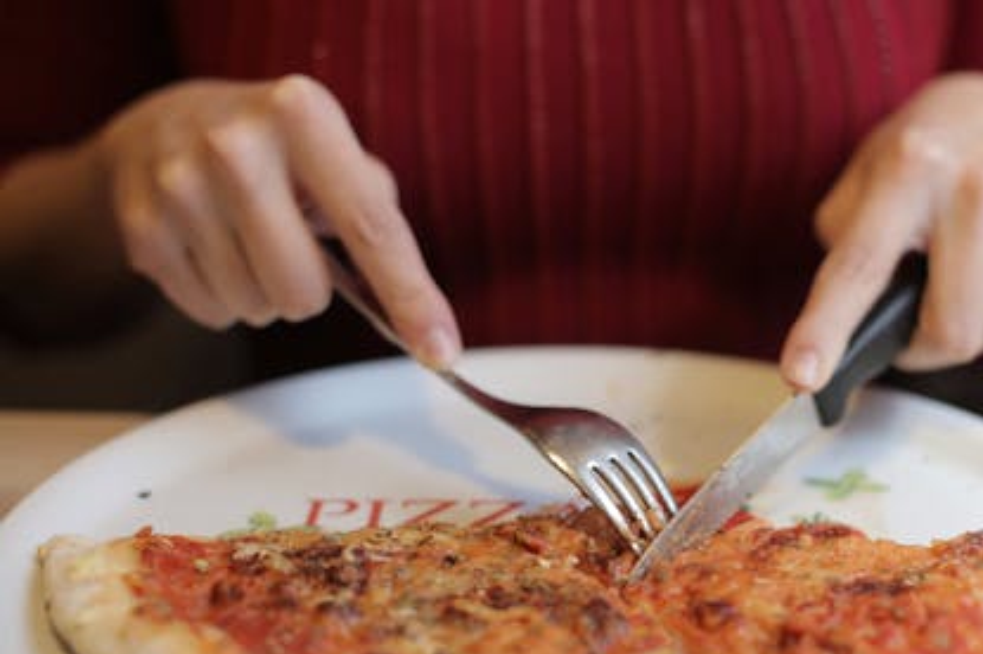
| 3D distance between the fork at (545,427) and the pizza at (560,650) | 11.7 cm |
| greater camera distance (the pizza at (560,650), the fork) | The fork |
